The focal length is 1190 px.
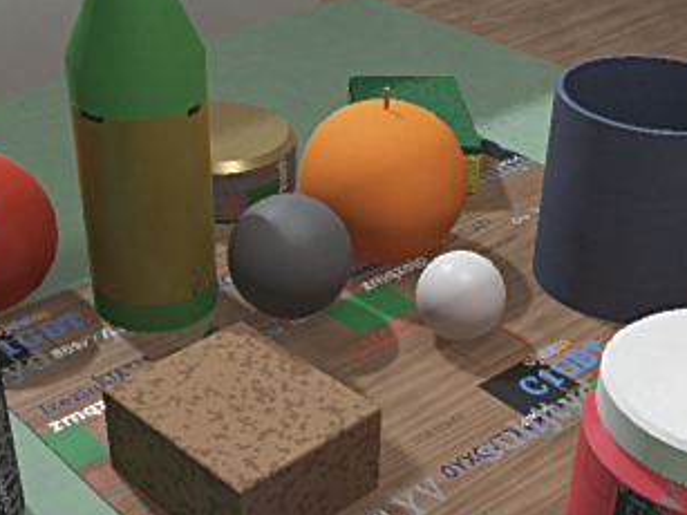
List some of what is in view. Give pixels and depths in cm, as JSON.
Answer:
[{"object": "ball", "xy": [459, 296], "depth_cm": 51.1}]

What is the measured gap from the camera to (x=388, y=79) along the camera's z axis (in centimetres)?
71.8

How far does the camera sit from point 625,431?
33.3 centimetres

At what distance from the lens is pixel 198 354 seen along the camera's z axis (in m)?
0.45

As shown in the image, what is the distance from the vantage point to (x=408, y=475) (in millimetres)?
455

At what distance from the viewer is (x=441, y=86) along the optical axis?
711 mm

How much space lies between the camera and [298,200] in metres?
0.53
